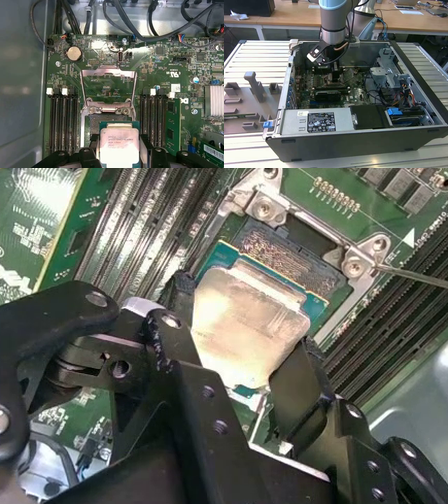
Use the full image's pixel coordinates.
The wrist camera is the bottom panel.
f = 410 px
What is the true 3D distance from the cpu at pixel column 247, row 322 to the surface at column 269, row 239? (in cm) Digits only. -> 4.5
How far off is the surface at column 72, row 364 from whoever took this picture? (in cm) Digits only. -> 9.9
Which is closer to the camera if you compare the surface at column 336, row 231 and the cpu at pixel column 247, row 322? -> cpu at pixel column 247, row 322
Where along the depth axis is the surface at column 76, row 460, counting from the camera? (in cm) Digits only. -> 23.6
